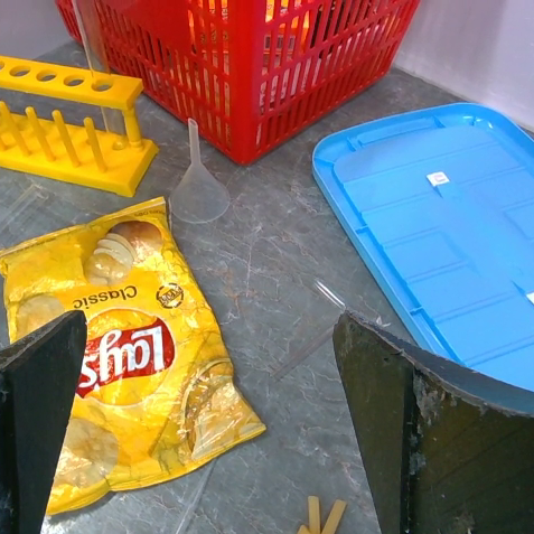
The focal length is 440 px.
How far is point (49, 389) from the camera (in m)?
0.118
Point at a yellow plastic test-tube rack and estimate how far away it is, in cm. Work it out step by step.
Location: (85, 156)
Endpoints: (33, 172), (53, 64)
Span in pixels = sqrt((53 - 33)**2 + (172 - 64)**2) = 110 px
Real span ~ 11.5 cm
Depth = focal length * real span / span in pixels = 440 * 11.5 / 110 = 46.0 cm
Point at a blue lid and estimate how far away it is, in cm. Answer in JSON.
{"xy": [451, 202], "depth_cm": 43.9}
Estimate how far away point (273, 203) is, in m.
0.457
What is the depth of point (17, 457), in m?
0.098
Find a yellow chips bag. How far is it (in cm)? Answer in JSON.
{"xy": [160, 408], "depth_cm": 33.7}
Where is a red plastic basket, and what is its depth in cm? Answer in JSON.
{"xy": [252, 67], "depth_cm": 36.4}
